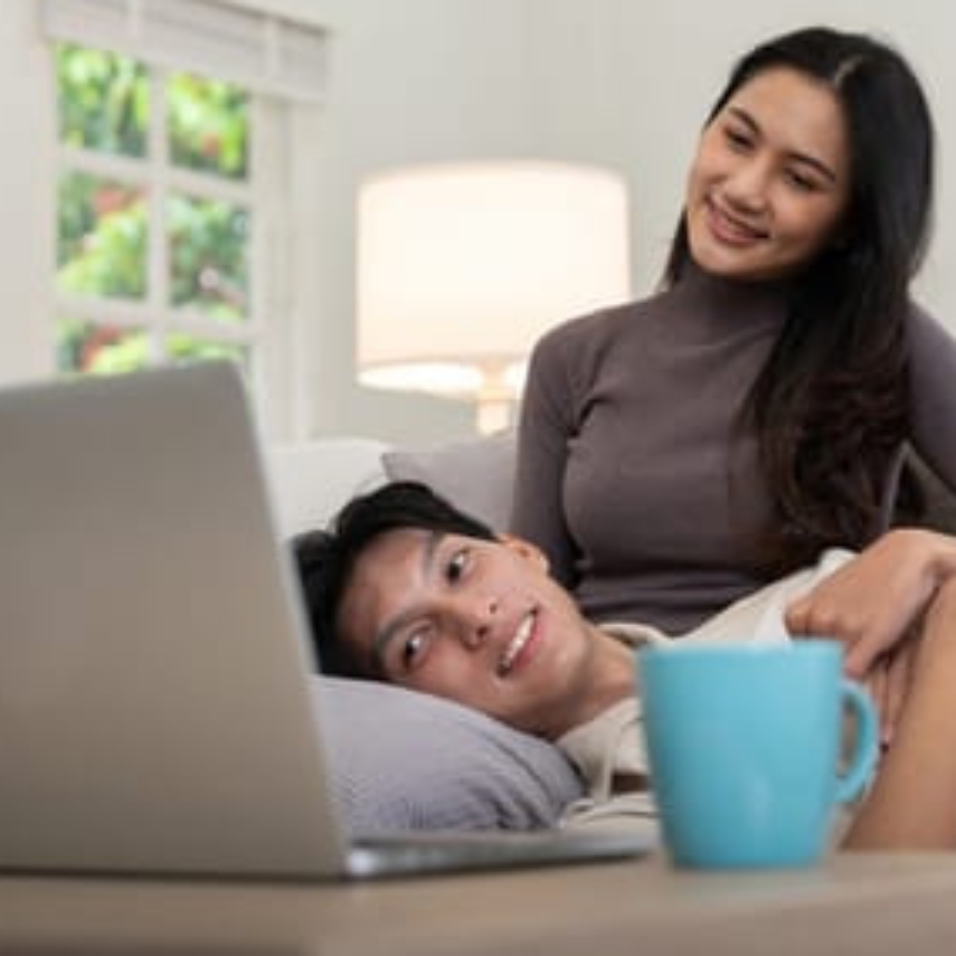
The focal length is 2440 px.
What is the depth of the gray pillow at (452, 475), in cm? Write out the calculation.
Edges: (382, 464), (516, 464)
Real size ≈ 13.0 cm
Size in the image = 516 − 382 = 134 px
Distance from the camera = focal length × real size / size in the image = 2440 × 13.0 / 134 = 236.7 cm
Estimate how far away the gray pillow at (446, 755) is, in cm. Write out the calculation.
Edges: (326, 765), (573, 766)
Real size ≈ 15.1 cm
Size in the image = √((573 − 326)² + (766 − 765)²) = 247 px
Distance from the camera = focal length × real size / size in the image = 2440 × 15.1 / 247 = 149.2 cm
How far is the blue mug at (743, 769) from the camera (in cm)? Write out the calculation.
Edges: (646, 755), (878, 755)
Real size ≈ 8.6 cm
Size in the image = 878 − 646 = 232 px
Distance from the camera = focal length × real size / size in the image = 2440 × 8.6 / 232 = 90.4 cm
